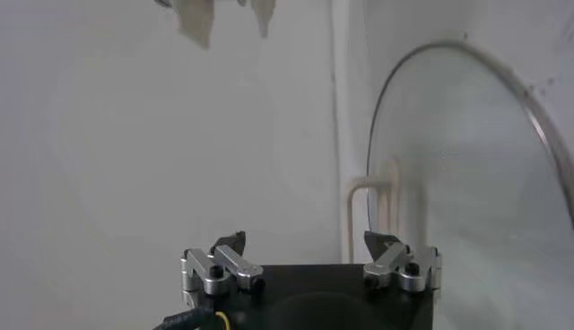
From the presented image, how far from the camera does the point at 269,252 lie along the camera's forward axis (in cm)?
63.8

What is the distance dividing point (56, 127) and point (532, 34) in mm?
716

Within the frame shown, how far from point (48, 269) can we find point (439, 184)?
0.761 metres

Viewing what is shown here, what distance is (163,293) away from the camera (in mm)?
640

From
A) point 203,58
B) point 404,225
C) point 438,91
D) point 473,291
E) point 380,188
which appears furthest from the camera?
point 203,58

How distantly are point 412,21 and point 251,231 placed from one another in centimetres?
49.6

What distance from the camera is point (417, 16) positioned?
0.810ft

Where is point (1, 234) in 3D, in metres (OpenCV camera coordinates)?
(-0.584, 0.135, 0.592)

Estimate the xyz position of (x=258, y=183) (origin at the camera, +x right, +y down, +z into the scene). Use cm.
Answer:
(-6.5, 3.3, 61.7)

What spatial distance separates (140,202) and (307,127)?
37.9cm

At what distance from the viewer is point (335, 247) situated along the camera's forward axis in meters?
0.643

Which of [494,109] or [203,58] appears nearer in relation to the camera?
[494,109]

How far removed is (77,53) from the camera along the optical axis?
556mm

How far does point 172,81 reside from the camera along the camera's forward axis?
579mm

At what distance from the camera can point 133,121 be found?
0.583 meters

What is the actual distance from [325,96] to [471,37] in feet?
1.388

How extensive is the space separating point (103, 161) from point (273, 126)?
34.9 centimetres

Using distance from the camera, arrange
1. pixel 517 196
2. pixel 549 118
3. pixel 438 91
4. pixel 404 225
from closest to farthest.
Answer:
pixel 549 118 < pixel 517 196 < pixel 438 91 < pixel 404 225

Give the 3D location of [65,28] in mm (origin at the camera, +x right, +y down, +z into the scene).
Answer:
(-422, -263, 549)

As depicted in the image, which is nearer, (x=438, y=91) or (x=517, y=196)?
(x=517, y=196)

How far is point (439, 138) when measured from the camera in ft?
0.741

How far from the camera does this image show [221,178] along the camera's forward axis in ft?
2.007

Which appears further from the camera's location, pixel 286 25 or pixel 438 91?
pixel 286 25
